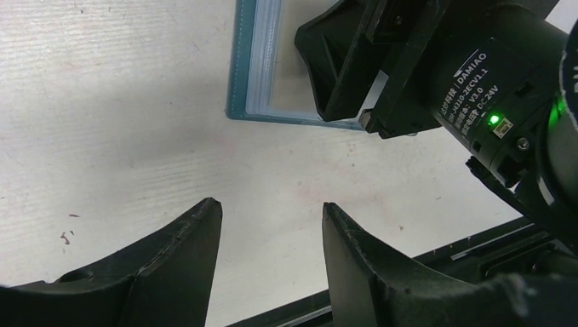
Question: which is nearer, the spot at pixel 401,110 or the spot at pixel 88,146
Answer: The spot at pixel 401,110.

Question: which is nearer, the spot at pixel 215,145 or the spot at pixel 72,44
Answer: The spot at pixel 72,44.

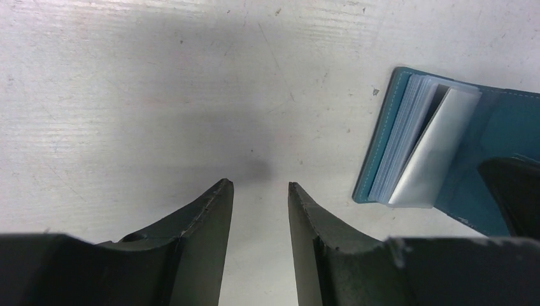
Question: which is nearer, the spot at pixel 174,179 or the spot at pixel 368,104
Answer: The spot at pixel 174,179.

Question: which is nearer, the spot at pixel 85,138 or the spot at pixel 404,32
Answer: The spot at pixel 85,138.

